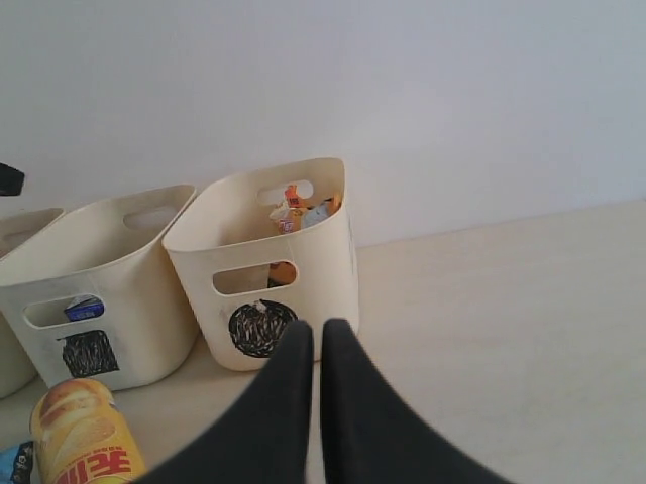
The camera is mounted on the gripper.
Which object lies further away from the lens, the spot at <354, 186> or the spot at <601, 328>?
The spot at <354, 186>
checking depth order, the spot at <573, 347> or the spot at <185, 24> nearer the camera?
The spot at <573, 347>
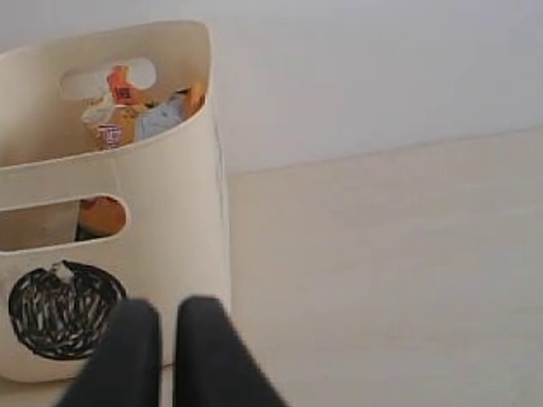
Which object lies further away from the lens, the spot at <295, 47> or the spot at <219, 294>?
The spot at <295, 47>
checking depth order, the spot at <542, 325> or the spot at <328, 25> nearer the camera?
The spot at <542, 325>
